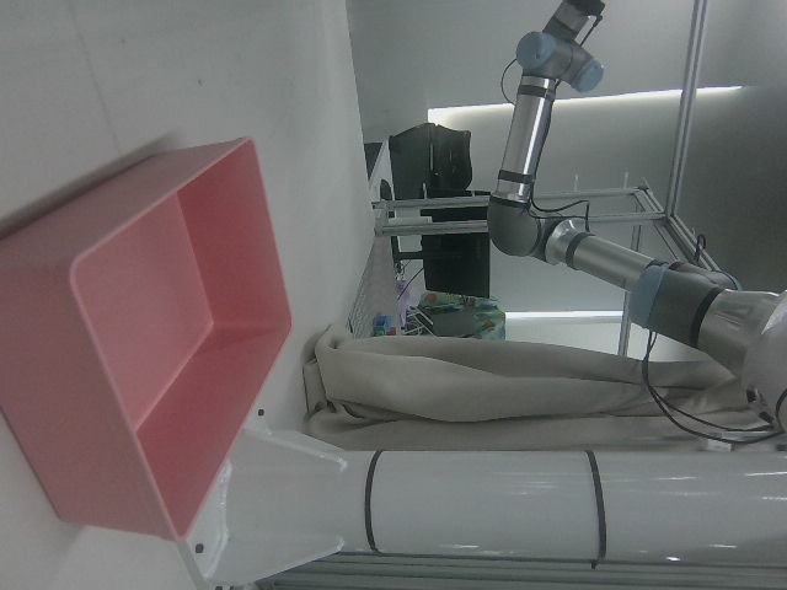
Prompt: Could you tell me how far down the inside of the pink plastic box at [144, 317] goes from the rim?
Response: About 98 mm.

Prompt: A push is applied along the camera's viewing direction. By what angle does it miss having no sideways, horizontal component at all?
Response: About 81 deg.

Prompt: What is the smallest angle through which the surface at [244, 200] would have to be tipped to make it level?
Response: About 89 deg.

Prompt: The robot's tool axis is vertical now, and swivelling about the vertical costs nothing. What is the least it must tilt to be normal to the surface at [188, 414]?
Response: About 90 deg.

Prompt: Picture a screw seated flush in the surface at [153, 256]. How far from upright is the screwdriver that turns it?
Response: About 1 deg.

